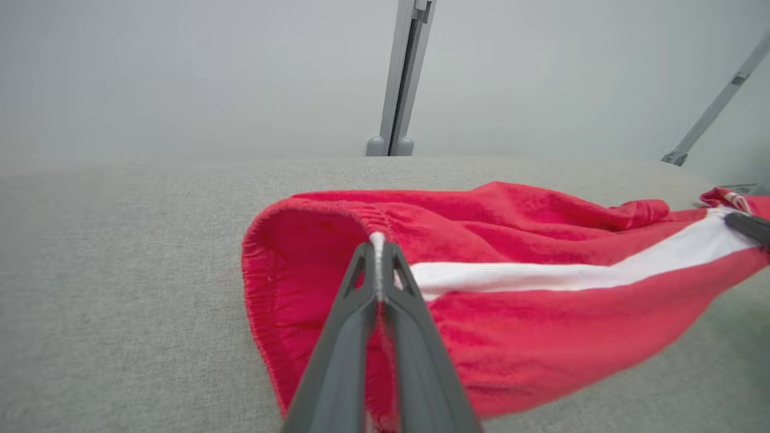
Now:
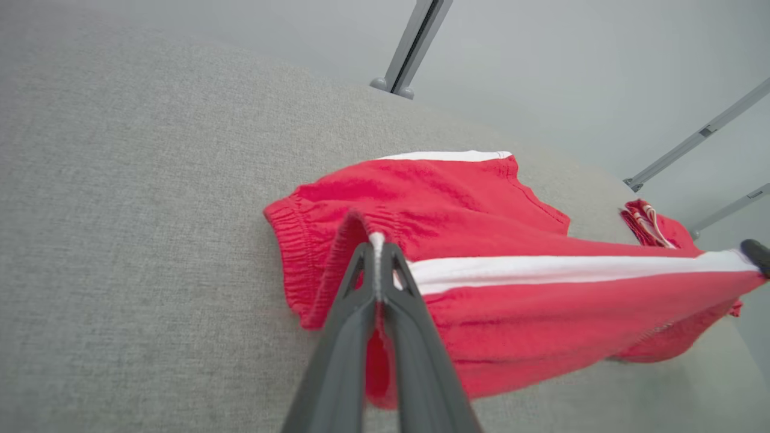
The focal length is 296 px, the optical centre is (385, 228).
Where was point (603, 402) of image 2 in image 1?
out of view
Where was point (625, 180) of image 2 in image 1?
[666, 158]
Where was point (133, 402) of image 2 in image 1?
out of view
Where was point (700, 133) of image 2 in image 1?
[733, 83]
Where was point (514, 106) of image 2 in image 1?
[521, 121]
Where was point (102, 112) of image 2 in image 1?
[62, 309]
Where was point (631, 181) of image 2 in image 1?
[673, 155]
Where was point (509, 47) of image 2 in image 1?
[496, 69]
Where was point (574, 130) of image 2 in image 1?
[593, 125]
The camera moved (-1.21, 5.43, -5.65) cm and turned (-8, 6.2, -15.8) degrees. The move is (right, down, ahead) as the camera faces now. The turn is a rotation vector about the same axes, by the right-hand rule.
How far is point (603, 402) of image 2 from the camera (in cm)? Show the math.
Same point in image 1: out of view, so can't triangulate
Depth ≈ 24.2 cm
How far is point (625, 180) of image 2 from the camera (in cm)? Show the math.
Same point in image 1: (666, 158)
Lens distortion: too large to triangulate
Depth ≈ 111.4 cm
